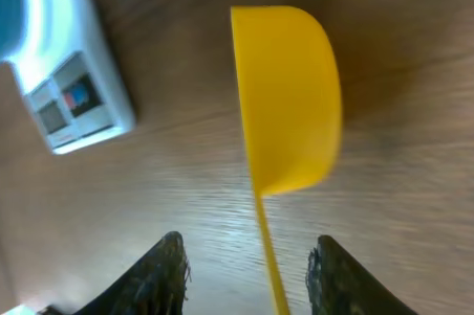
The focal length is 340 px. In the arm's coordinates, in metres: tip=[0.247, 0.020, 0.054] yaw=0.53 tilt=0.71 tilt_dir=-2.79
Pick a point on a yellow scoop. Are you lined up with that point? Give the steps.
Yellow scoop: pixel (286, 65)
Spot straight below the gripper: (354, 172)
Offset right in the picture ≈ -0.008 m
Offset up in the picture ≈ 0.048 m
Picture right, in the arm's axes = (cos(yaw), sin(yaw)) = (cos(0.53), sin(0.53)) = (0.863, 0.506)
Picture up, in the arm's axes = (-sin(yaw), cos(yaw)) = (-0.506, 0.863)
Move = offset right × picture right + offset up × picture up = -0.008 × (0.863, 0.506) + 0.048 × (-0.506, 0.863) = (-0.031, 0.037) m
Goal = tip + move = (0.247, 0.020) + (-0.031, 0.037) = (0.216, 0.057) m
Distance to move = √((-0.031)² + 0.037²) = 0.048 m
Lined up (within 0.02 m)? 0.048 ≥ 0.02, so no
